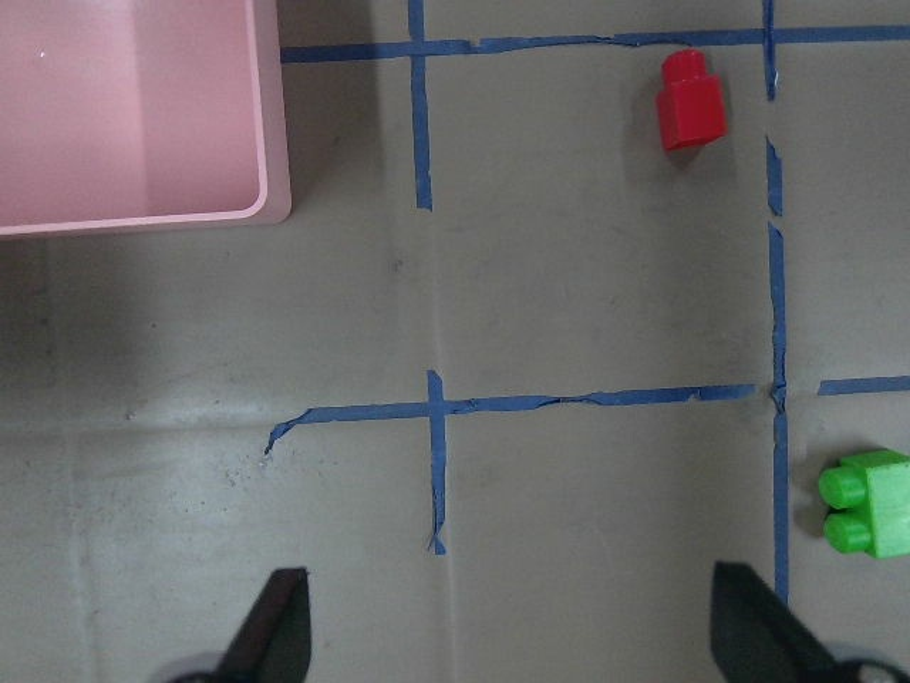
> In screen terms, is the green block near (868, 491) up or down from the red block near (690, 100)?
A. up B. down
B
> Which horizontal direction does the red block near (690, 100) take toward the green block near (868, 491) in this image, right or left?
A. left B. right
B
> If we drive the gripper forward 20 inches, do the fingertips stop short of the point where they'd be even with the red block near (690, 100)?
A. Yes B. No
B
